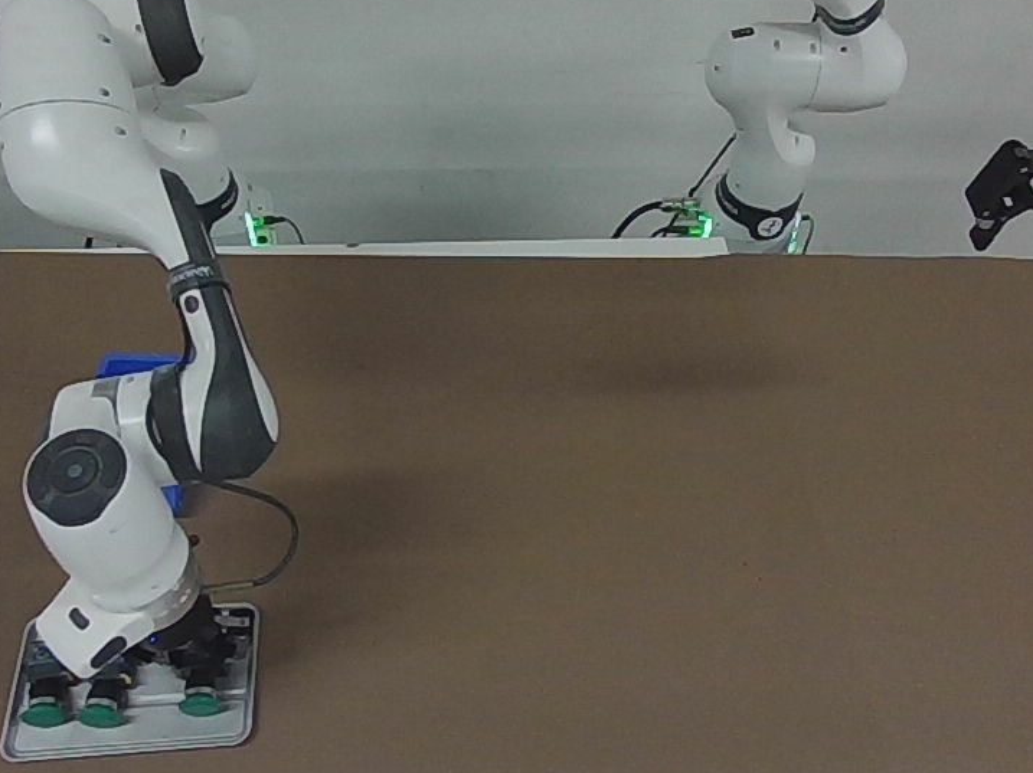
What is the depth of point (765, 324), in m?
1.169
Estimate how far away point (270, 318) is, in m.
1.167
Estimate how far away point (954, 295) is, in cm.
121.2
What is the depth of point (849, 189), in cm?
197.7
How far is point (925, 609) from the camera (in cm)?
94.1
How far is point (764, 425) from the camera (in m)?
1.077
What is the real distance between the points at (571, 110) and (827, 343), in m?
0.858
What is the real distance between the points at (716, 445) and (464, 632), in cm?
38.4
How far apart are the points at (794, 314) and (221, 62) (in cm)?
80.1
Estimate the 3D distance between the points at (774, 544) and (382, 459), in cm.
45.4
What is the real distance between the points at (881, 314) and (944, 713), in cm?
53.8
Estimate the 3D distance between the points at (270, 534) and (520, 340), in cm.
40.6
